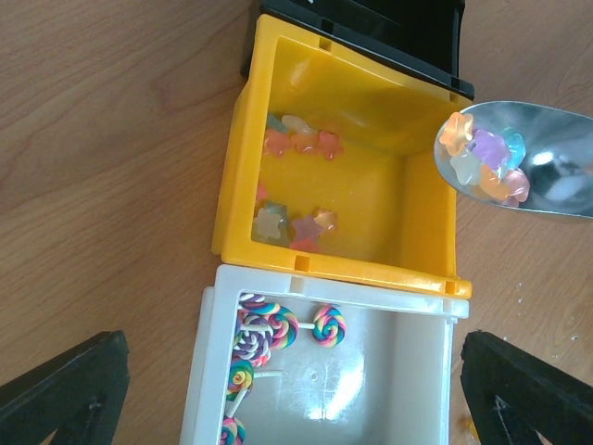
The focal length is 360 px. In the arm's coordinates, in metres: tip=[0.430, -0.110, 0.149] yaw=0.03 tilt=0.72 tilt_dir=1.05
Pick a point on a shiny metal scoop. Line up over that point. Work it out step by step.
Shiny metal scoop: at (557, 166)
Going straight down, the gripper lands at: (237, 330)
Gap right in the picture: about 0.165 m
Gap up in the picture: about 0.081 m
Picture right, in the arm's axes = (cos(yaw), sin(yaw)) = (cos(0.03), sin(0.03)) = (1.000, 0.030)
Picture up, in the arm's axes = (-sin(yaw), cos(yaw)) = (-0.030, 1.000)
Move = gap right * picture right + gap up * picture up = 0.165 * (1.000, 0.030) + 0.081 * (-0.030, 1.000) = (0.163, 0.086) m
Target = tip + move = (0.430, -0.110) + (0.163, 0.086) = (0.593, -0.024) m
Distance to move = sqrt(0.163^2 + 0.086^2) = 0.184 m
Lined up before moving (within 0.02 m)? 0.184 >= 0.02, so no
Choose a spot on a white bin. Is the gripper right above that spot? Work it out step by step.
White bin: at (375, 388)
Going straight down, the gripper lands at: (237, 330)
Gap right in the picture: about 0.123 m
Gap up in the picture: about -0.055 m
Picture right, in the arm's axes = (cos(yaw), sin(yaw)) = (cos(0.03), sin(0.03)) = (1.000, 0.030)
Picture up, in the arm's axes = (-sin(yaw), cos(yaw)) = (-0.030, 1.000)
Move = gap right * picture right + gap up * picture up = 0.123 * (1.000, 0.030) + (-0.055) * (-0.030, 1.000) = (0.125, -0.051) m
Target = tip + move = (0.430, -0.110) + (0.125, -0.051) = (0.555, -0.161) m
Distance to move = sqrt(0.125^2 + (-0.051)^2) = 0.135 m
Lined up (within 0.02 m)? 0.135 >= 0.02, so no
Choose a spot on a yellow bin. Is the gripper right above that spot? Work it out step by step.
Yellow bin: at (392, 241)
Going straight down, the gripper lands at: (237, 330)
Gap right in the picture: about 0.142 m
Gap up in the picture: about 0.051 m
Picture right, in the arm's axes = (cos(yaw), sin(yaw)) = (cos(0.03), sin(0.03)) = (1.000, 0.030)
Picture up, in the arm's axes = (-sin(yaw), cos(yaw)) = (-0.030, 1.000)
Move = gap right * picture right + gap up * picture up = 0.142 * (1.000, 0.030) + 0.051 * (-0.030, 1.000) = (0.140, 0.055) m
Target = tip + move = (0.430, -0.110) + (0.140, 0.055) = (0.570, -0.055) m
Distance to move = sqrt(0.140^2 + 0.055^2) = 0.150 m
Lined up (within 0.02 m)? 0.150 >= 0.02, so no
